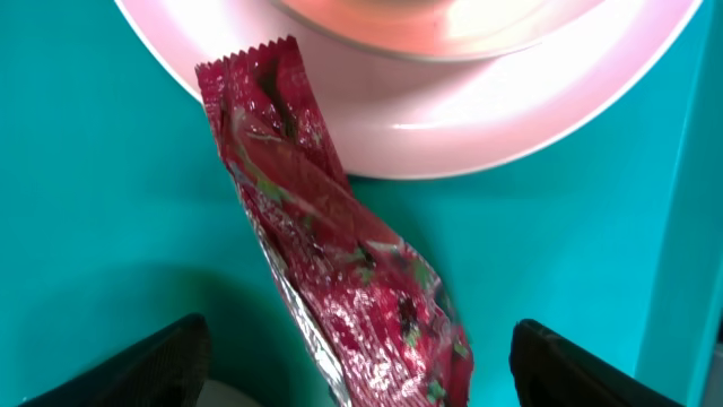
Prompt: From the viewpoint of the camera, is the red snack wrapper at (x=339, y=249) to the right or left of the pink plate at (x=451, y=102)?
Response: Left

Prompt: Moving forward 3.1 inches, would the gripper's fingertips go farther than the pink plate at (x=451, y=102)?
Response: Yes

